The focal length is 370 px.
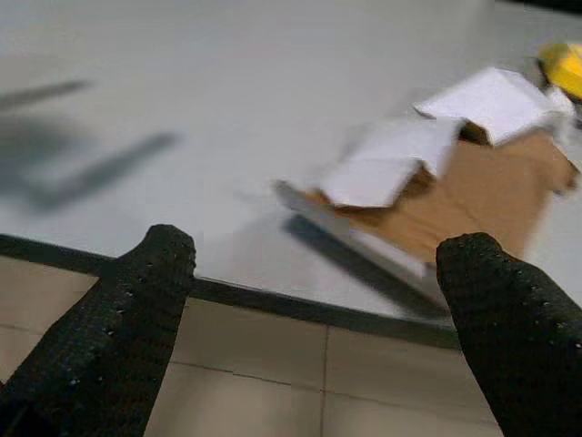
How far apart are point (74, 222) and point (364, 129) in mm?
166

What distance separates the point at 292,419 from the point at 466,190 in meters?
0.741

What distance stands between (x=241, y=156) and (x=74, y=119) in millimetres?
87

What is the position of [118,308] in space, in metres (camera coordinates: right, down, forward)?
(-0.030, 0.016, 0.062)

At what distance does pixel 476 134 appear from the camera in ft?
0.687

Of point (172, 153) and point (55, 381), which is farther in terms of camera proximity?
point (172, 153)

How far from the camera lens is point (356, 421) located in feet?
2.530

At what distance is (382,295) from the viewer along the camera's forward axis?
14.3cm

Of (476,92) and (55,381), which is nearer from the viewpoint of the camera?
(55,381)

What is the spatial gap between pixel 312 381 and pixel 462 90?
2.353ft

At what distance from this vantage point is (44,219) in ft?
0.466

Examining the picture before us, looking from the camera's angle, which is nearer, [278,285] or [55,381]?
[55,381]

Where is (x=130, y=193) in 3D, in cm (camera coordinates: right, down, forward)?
(-7.1, -0.8, 15.9)

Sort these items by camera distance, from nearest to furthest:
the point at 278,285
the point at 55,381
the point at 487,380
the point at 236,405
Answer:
the point at 55,381 < the point at 487,380 < the point at 278,285 < the point at 236,405

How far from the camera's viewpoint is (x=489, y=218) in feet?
0.543

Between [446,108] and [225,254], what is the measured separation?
187mm

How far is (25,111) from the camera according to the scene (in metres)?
0.185

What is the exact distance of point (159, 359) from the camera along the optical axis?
76mm

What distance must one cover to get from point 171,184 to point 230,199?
0.028m

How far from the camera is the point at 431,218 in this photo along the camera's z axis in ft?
0.538

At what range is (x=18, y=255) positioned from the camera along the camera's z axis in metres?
0.141

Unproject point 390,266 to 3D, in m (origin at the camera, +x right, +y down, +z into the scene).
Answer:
(0.037, 0.021, 0.143)

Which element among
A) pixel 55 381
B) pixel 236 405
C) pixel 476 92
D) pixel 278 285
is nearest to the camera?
pixel 55 381
